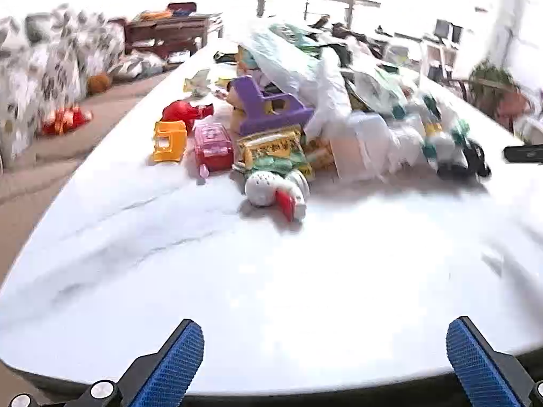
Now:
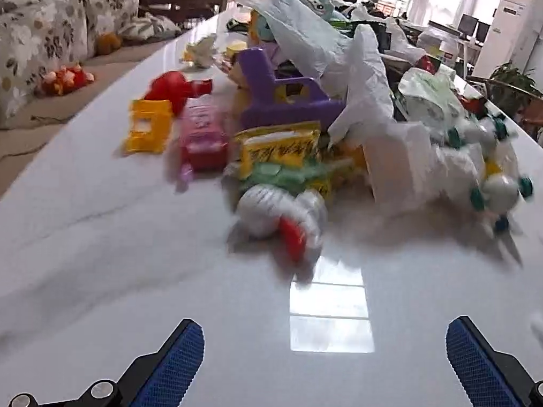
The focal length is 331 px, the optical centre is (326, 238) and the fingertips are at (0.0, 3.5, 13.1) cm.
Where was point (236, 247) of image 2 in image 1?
[247, 213]
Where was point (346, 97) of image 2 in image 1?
[317, 105]
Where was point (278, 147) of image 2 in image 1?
[270, 145]
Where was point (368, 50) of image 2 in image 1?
[330, 69]
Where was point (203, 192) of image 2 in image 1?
[217, 182]
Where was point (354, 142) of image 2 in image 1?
[326, 137]
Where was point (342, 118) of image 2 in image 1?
[314, 120]
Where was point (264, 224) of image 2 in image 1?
[265, 196]
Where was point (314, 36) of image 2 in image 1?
[288, 61]
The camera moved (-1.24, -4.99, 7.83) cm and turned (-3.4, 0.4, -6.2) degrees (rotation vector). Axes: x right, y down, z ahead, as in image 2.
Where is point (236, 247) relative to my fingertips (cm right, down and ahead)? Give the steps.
Same point in image 1: (247, 213)
Lens distortion: small
With the camera's turn undone = (247, 213) rotated by (3.4, -0.4, 6.2) degrees = (248, 184)
Parallax in y = 184 - 247 = -63 px
Pixels from centre = 184 - 238 = -54 px
Depth = (focal length * move down - pixels from centre * move ahead) / parallax = (331 * (-4.99) - (-54) * 7.83) / (-63) = (-1651.69 - (-422.82)) / (-63) = -1228.87 / (-63) = 19.5 cm
Right of the camera = (x - centre x) * depth / focal length = (236 - 326) * 19.5 / 331 = -5.3 cm
Down from the camera = (y - centre y) * depth / focal length = (247 - 238) * 19.5 / 331 = 0.5 cm
From the fingertips = (right, down, depth) - fingertips = (-5.3, 0.5, 19.5) - (0.0, 3.5, 13.1) = (-5.3, -3.0, 6.4) cm
Is that point where the fingertips would close? no
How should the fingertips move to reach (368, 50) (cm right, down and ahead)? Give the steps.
Same point in image 1: (330, 69)
Lens distortion: too large to triangulate
Depth: about 25.2 cm
Right of the camera: about 3.7 cm
Down from the camera: about -16.3 cm
From the fingertips = (right, down, depth) - fingertips = (3.7, -16.3, 25.2) - (0.0, 3.5, 13.1) = (3.7, -19.8, 12.1) cm
Is that point where the fingertips would close? no
